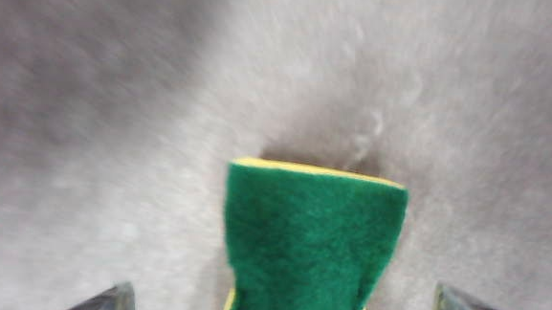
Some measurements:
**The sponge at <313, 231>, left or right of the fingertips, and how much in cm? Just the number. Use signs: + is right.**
+1.0

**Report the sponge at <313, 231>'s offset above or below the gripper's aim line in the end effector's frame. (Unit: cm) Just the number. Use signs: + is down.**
-0.9

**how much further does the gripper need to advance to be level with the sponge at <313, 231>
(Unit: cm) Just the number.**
2.7

